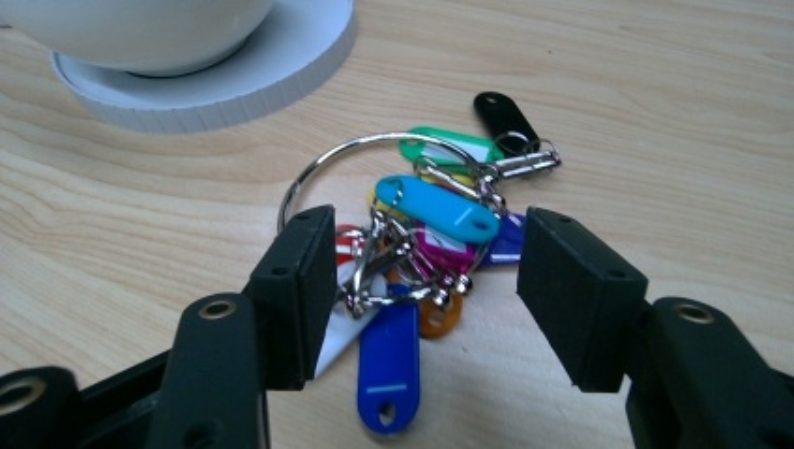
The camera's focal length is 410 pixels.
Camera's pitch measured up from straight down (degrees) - 34 degrees
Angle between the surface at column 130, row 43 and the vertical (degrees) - 19 degrees
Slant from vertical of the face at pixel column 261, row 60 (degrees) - 90 degrees
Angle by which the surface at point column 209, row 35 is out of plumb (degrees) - 28 degrees
